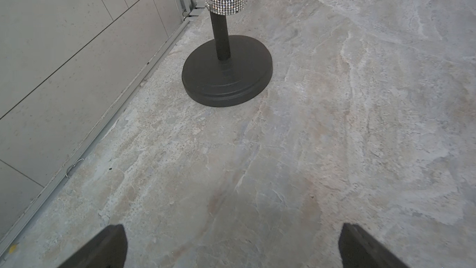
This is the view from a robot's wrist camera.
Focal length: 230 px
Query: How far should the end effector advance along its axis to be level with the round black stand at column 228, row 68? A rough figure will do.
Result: The round black stand at column 228, row 68 is 7 in ahead.
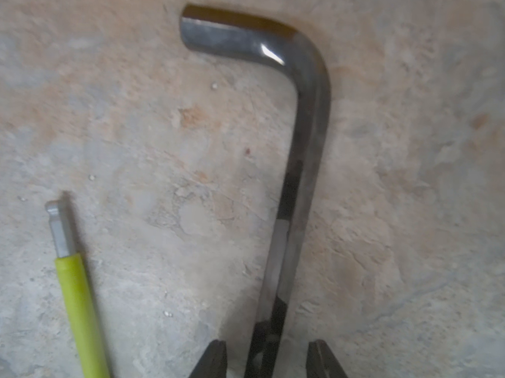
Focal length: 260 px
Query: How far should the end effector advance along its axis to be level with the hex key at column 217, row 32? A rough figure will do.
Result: The hex key at column 217, row 32 is 1 in ahead.
